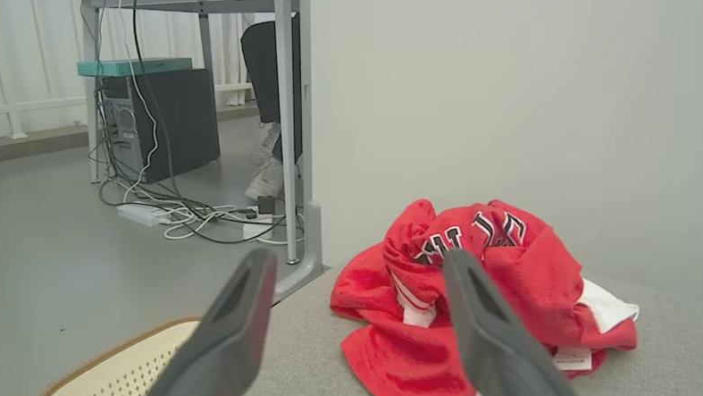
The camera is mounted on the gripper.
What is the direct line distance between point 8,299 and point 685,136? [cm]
155.2 cm
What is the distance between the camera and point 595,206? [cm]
71.0 cm
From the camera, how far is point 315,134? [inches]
39.5 in
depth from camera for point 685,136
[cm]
61.8 cm
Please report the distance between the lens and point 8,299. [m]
1.162 m
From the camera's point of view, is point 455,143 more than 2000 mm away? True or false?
false
